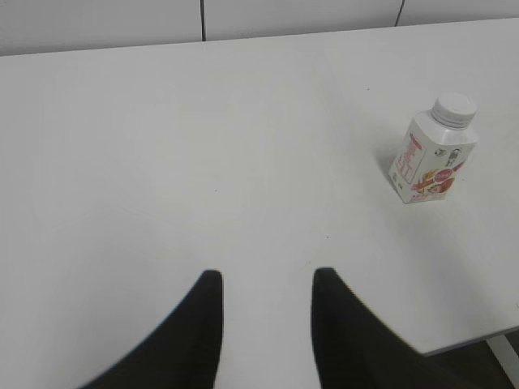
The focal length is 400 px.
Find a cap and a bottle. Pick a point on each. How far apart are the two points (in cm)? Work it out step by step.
Cap: pixel (452, 110), depth ≈ 32.1 cm
Bottle: pixel (431, 158), depth ≈ 34.1 cm
Difference across the image ≈ 3.8 cm
Depth difference = 34.1 − 32.1 = 2.0 cm
Straight-line distance = √(difference across the image² + depth difference²) = √(3.8² + 2.0²) = 4.3 cm
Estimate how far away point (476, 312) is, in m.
0.312
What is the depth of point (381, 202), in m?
0.388
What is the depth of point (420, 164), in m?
0.351
